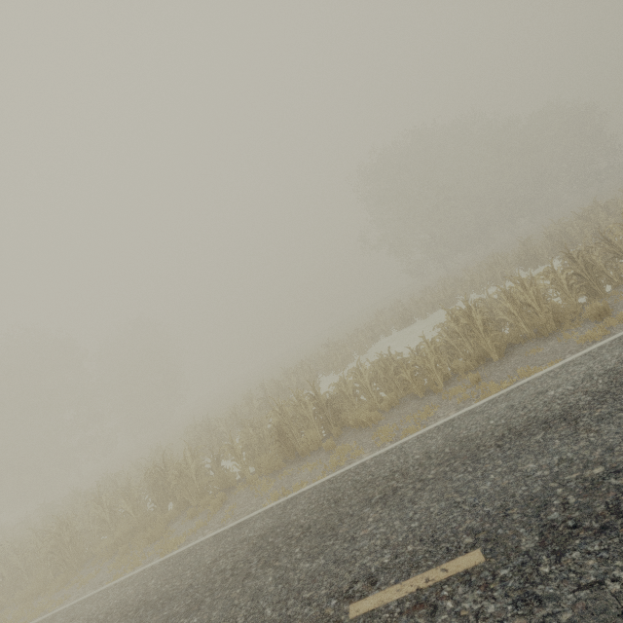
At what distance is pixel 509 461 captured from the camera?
4773mm

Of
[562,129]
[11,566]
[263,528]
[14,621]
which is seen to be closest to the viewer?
[263,528]

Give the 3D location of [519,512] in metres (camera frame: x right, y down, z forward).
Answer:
(2.60, 2.51, 3.89)

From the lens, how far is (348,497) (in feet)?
20.1

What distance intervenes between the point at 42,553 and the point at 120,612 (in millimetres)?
7793

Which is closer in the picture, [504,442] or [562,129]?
[504,442]

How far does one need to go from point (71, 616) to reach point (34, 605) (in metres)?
4.28

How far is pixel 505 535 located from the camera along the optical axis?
3697mm

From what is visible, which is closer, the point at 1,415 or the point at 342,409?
the point at 342,409

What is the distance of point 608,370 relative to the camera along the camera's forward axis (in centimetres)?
565

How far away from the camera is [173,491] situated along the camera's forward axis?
11477mm

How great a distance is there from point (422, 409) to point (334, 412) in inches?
127

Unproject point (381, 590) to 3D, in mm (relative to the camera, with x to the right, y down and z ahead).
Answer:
(866, 3469, 3875)

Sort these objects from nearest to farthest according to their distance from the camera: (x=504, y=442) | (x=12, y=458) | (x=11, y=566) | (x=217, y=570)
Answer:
(x=504, y=442)
(x=217, y=570)
(x=11, y=566)
(x=12, y=458)

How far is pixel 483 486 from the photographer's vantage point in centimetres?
459

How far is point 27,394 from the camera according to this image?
1174 inches

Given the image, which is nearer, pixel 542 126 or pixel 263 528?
pixel 263 528

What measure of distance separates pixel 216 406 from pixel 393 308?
22845 millimetres

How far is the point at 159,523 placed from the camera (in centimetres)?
991
